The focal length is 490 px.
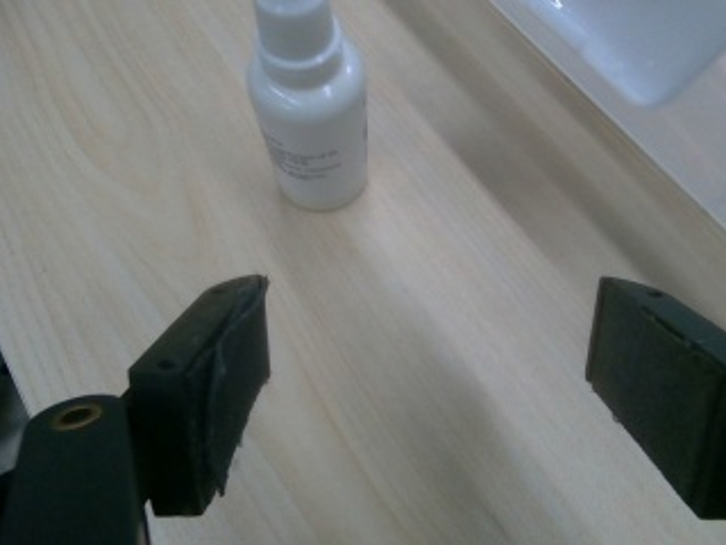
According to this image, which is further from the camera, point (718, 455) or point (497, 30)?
point (497, 30)

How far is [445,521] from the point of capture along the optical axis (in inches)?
5.37

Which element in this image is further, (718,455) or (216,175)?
(216,175)

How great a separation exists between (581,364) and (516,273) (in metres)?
0.035

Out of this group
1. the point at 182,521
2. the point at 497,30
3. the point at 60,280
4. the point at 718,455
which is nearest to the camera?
the point at 718,455

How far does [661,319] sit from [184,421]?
0.241 ft

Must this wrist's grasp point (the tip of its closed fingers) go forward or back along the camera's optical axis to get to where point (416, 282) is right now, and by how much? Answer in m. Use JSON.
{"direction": "forward", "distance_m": 0.048}

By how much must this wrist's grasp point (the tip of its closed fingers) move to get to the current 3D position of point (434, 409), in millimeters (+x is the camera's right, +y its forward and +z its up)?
(8, 35, -35)

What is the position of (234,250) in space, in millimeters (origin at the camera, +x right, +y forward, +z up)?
(-42, 165, 7)

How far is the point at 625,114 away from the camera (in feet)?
0.589

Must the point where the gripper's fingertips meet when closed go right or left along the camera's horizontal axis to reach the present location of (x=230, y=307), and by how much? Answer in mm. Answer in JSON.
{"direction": "left", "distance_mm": 36}

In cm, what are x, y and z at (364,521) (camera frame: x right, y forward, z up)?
(0.0, 13.7, -6.9)

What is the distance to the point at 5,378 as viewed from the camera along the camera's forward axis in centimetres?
21.0

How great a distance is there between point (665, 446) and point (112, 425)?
80mm

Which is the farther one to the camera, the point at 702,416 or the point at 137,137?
the point at 137,137

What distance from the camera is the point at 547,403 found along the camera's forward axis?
0.480 feet

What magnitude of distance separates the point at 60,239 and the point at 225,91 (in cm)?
7.7

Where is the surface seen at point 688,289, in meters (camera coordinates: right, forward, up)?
(0.107, 0.157, -0.006)

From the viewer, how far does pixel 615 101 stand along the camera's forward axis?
181 millimetres

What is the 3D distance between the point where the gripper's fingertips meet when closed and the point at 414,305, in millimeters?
46

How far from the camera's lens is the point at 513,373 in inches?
5.88

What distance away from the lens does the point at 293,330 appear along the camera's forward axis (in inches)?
6.13

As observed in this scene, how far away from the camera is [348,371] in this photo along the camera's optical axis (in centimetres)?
15.1

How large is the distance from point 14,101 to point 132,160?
5.4cm

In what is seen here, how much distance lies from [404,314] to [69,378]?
0.341 ft

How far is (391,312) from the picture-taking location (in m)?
0.157

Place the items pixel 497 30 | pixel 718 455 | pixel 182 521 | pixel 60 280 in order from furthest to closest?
pixel 497 30, pixel 60 280, pixel 182 521, pixel 718 455
